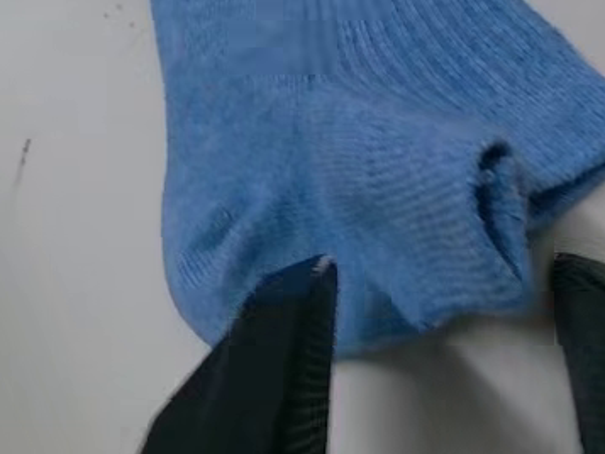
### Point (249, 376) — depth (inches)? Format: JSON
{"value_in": 2.7}

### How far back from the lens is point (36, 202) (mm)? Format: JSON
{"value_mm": 169}

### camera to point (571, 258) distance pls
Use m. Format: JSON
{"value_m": 0.092}

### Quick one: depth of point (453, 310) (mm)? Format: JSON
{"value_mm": 92}

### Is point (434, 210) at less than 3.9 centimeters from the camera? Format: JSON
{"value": false}

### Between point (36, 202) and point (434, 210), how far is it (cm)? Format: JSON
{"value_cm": 11.3}

